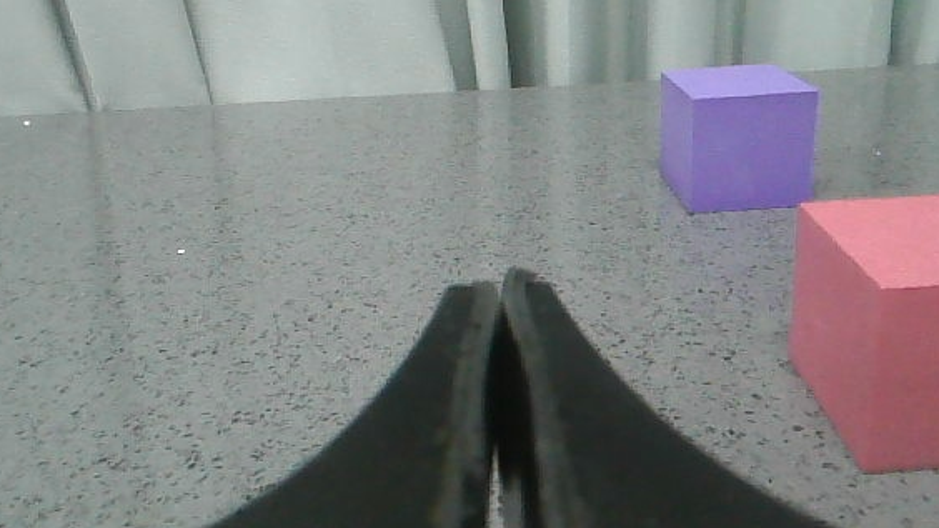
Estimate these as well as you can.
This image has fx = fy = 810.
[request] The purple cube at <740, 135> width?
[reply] Close to 81 millimeters.
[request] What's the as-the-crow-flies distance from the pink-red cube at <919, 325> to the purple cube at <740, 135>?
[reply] It's about 185 millimeters.
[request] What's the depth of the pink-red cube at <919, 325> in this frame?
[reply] 217 millimeters.
